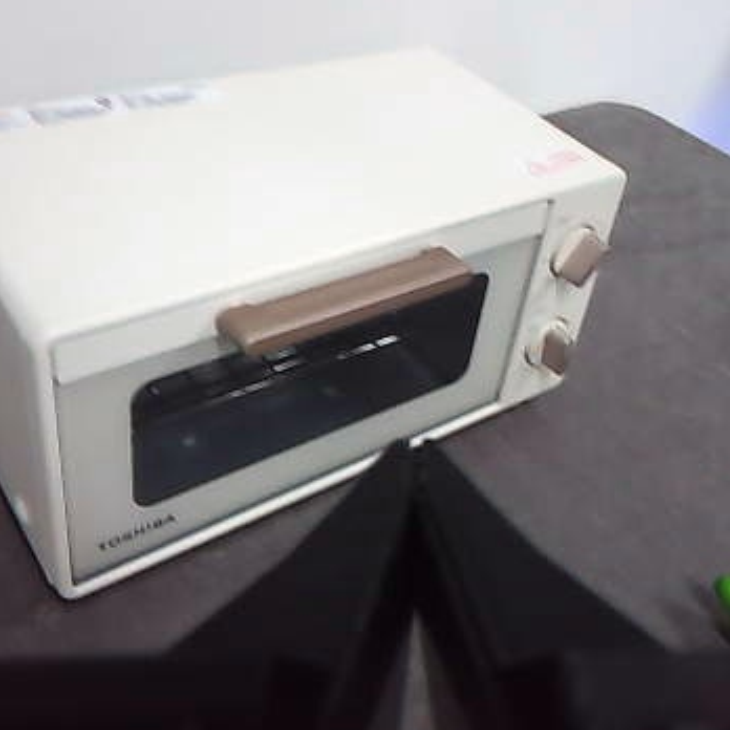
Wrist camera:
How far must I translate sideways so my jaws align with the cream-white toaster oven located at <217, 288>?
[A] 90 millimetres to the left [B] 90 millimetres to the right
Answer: A
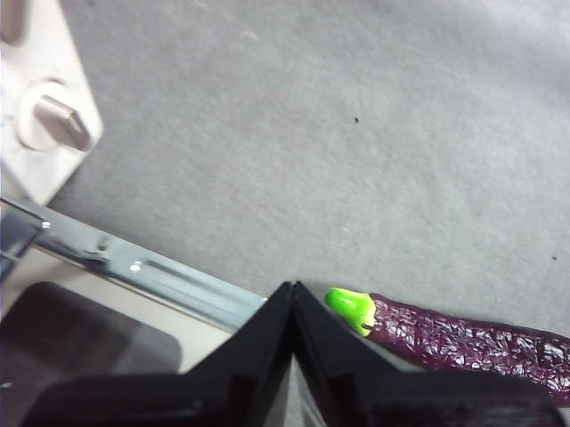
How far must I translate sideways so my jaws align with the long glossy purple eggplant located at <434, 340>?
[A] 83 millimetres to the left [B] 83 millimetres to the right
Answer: B
